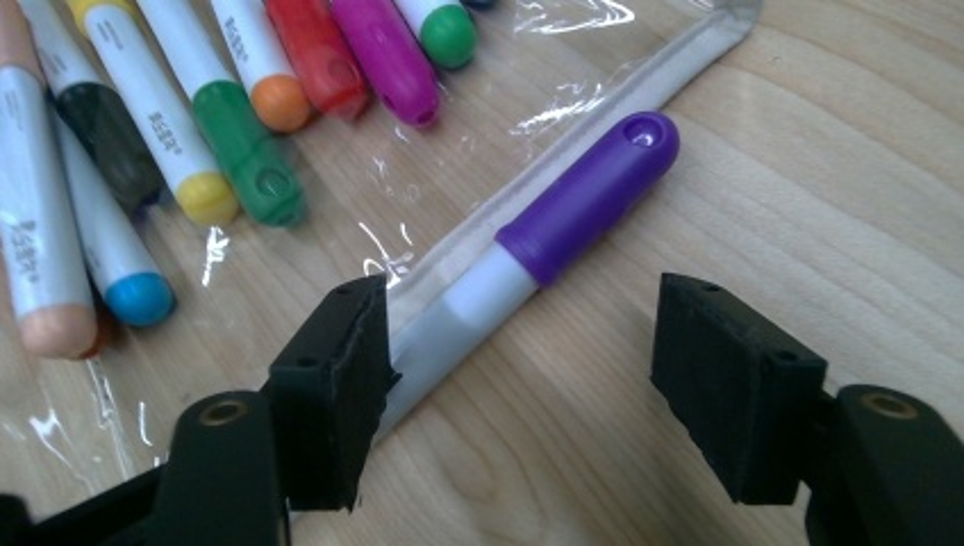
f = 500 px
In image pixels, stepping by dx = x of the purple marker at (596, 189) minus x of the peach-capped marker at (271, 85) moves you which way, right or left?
right
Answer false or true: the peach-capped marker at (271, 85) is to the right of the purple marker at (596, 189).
false
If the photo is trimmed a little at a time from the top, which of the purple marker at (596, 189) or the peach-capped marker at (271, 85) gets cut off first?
the peach-capped marker
